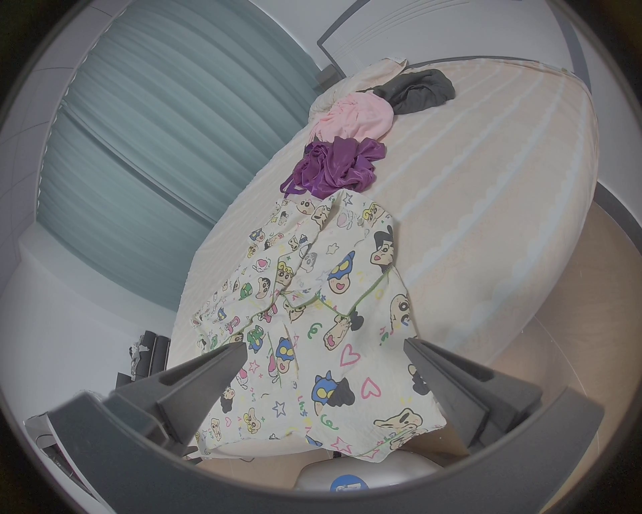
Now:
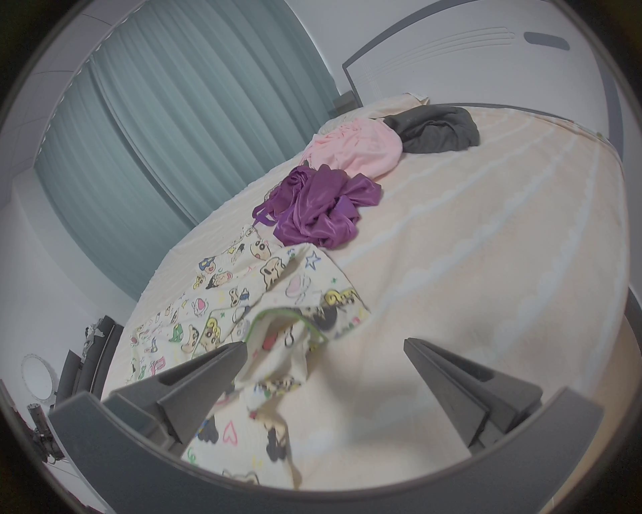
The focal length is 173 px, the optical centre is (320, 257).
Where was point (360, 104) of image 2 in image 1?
[343, 75]
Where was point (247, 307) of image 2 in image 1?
[309, 244]
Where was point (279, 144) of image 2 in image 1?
[275, 130]
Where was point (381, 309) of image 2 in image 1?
[403, 211]
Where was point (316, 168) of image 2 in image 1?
[330, 140]
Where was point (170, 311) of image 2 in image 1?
[229, 284]
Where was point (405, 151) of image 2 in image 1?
[396, 113]
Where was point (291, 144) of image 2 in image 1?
[286, 127]
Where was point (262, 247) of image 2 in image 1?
[307, 204]
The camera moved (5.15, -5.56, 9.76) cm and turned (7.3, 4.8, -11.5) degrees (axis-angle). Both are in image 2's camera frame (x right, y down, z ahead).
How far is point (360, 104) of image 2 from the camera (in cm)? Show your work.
Match in image 1: (343, 75)
Lens distortion: too large to triangulate
Depth by eye ≈ 102.4 cm
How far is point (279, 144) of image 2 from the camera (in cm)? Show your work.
Match in image 1: (275, 130)
Lens distortion: too large to triangulate
Depth by eye ≈ 125.4 cm
